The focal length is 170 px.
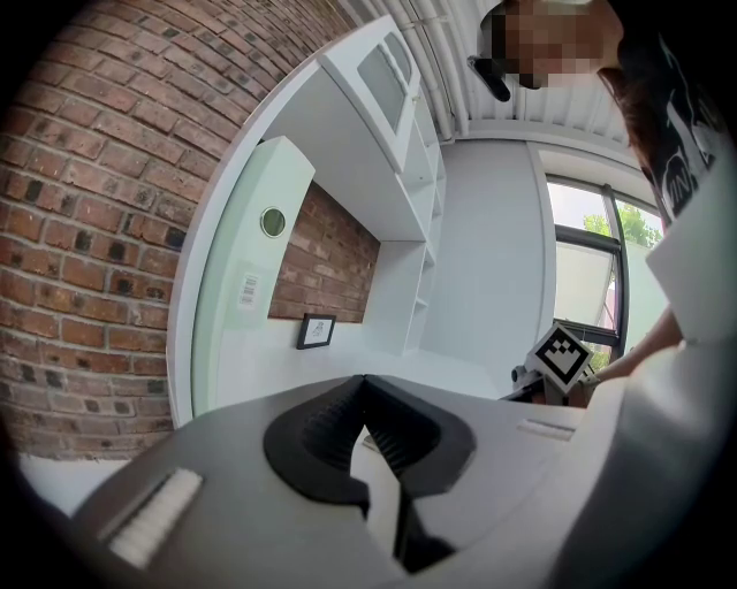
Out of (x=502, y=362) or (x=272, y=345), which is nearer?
(x=272, y=345)

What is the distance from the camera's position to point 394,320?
746 millimetres

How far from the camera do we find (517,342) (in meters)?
0.920

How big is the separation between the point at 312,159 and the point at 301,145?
50mm

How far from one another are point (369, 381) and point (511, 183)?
1824 millimetres

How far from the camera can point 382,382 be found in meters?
0.098

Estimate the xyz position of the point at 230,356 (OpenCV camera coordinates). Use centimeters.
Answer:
(-12.4, 5.8, 13.0)

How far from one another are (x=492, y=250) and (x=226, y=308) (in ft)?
4.769

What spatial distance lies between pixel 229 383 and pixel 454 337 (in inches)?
49.60

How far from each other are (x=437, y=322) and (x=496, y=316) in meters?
0.420

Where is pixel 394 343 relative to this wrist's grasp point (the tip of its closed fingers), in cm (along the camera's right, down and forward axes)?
(11.4, 16.6, 61.7)

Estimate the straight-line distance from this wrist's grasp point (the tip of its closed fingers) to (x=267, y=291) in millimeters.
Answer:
126

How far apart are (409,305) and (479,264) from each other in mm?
791

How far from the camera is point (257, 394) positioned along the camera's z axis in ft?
0.738

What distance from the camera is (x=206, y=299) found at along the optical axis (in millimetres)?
117

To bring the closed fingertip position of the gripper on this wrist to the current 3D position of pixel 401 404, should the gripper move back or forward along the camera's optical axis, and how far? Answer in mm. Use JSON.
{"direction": "back", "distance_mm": 36}

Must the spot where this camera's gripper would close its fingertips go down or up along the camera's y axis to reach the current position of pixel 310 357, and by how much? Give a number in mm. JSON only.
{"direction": "down", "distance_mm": 127}

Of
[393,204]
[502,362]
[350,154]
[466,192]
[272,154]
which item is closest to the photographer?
[272,154]

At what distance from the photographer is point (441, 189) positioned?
1.015 meters

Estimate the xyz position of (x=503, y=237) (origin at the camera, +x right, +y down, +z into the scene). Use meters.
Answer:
(1.016, -0.408, 1.056)

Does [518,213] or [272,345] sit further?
[518,213]

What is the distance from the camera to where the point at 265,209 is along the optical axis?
0.443ft

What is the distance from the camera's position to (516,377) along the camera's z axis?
17.9 cm

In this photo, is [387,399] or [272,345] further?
[272,345]

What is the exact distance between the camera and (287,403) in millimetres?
68

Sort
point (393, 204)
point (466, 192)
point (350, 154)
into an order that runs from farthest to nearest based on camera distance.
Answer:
point (466, 192) → point (393, 204) → point (350, 154)

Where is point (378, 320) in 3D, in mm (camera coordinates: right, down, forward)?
(55, 127, 784)
